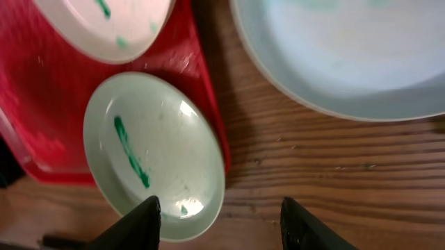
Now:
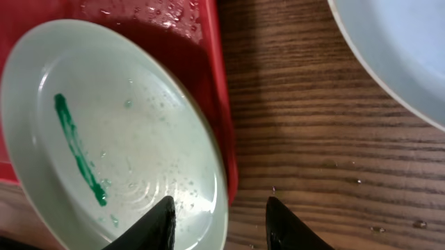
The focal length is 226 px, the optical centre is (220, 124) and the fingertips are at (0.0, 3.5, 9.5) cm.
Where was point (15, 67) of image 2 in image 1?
[93, 104]
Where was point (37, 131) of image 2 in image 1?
[103, 143]
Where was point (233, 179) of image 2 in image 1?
[227, 155]
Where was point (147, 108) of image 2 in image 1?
[172, 118]
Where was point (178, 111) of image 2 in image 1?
[190, 118]
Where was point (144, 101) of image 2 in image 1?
[170, 114]
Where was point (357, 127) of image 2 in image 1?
[291, 114]
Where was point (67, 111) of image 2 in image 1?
[122, 126]
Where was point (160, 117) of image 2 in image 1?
[180, 122]
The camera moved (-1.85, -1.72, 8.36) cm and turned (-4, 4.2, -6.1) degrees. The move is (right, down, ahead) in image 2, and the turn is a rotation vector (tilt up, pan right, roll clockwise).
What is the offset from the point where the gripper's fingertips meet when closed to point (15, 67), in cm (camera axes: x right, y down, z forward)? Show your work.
Same point in image 1: (93, 104)
Lens distortion: small
Without the rotation = (93, 104) rotated by (4, -4.2, 6.1) degrees = (73, 72)
Shift in x = 73 - 15 = 58 px
Pixels from centre = 73 - 220 = -147 px
Depth = (focal length * move right - pixels from centre * move ahead) / shift = (226 * (-1.85) - (-147) * 8.36) / 58 = (-418.1 - (-1228.92)) / 58 = 810.82 / 58 = 14.0 cm
Right of the camera = (x - centre x) * depth / focal length = (15 - 220) * 14.0 / 226 = -12.7 cm
Down from the camera = (y - centre y) * depth / focal length = (67 - 124) * 14.0 / 226 = -3.5 cm
From the fingertips = (right, down, depth) - fingertips = (-12.7, -3.5, 14.0) - (0.0, 3.5, 9.5) = (-12.7, -7.0, 4.5) cm
If I closed now, would that point be between the fingertips? no
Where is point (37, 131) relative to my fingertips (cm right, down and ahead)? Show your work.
Same point in image 1: (103, 143)
Lens distortion: small
Without the rotation = (103, 143) rotated by (4, -4.2, 6.1) degrees = (81, 114)
Shift in x = 81 - 37 = 44 px
Pixels from centre = 81 - 220 = -139 px
Depth = (focal length * move right - pixels from centre * move ahead) / shift = (226 * (-1.85) - (-139) * 8.36) / 44 = (-418.1 - (-1162.04)) / 44 = 743.94 / 44 = 16.9 cm
Right of the camera = (x - centre x) * depth / focal length = (37 - 220) * 16.9 / 226 = -13.7 cm
Down from the camera = (y - centre y) * depth / focal length = (131 - 124) * 16.9 / 226 = 0.5 cm
From the fingertips = (right, down, depth) - fingertips = (-13.7, 0.5, 16.9) - (0.0, 3.5, 9.5) = (-13.7, -3.0, 7.4) cm
If I closed now, would that point be between the fingertips? no
